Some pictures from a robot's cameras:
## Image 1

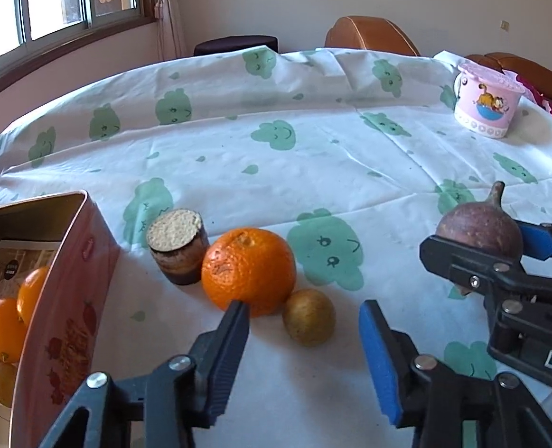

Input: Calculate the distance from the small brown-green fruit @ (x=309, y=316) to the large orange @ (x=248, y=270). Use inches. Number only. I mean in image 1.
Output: 1.3
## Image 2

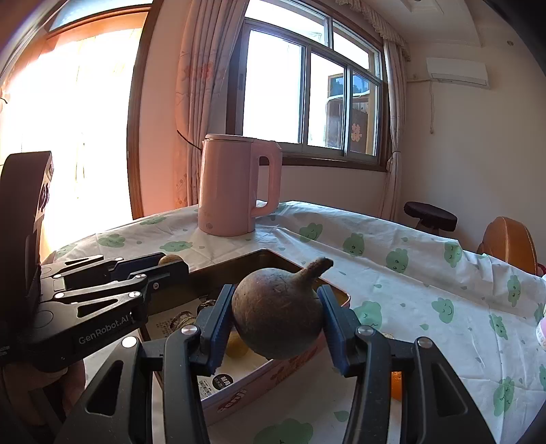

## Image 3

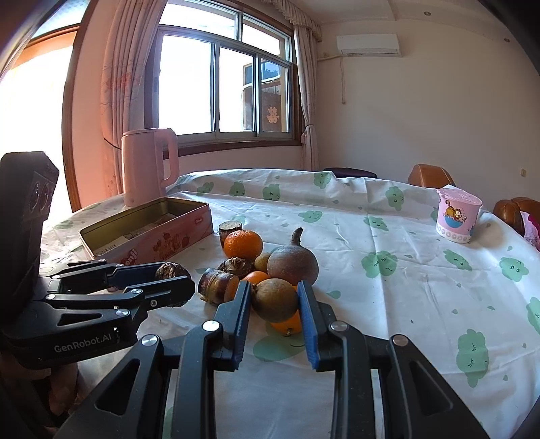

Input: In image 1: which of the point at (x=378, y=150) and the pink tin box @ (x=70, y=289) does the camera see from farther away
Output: point at (x=378, y=150)
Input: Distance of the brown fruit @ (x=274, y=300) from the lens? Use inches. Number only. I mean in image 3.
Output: 4.1
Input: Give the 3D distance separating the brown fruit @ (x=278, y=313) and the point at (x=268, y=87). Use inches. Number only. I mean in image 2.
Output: 58.7
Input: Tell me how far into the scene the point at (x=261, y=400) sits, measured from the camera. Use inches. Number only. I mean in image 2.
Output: 5.4
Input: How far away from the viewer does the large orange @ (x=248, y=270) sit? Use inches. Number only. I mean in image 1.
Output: 5.0
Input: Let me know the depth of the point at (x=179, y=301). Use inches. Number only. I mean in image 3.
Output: 5.2
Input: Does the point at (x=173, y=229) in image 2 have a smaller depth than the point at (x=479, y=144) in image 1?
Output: no
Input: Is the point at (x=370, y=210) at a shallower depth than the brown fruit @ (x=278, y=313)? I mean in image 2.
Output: no
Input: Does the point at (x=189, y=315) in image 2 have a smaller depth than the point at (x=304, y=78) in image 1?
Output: yes
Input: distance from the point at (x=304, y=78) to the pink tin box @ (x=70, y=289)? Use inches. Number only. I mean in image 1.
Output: 12.9
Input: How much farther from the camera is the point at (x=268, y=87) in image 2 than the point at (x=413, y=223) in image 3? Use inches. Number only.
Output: 31.8
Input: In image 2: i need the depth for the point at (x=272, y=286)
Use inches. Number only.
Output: 3.7
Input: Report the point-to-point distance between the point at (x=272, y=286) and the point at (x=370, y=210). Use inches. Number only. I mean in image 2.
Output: 89.5
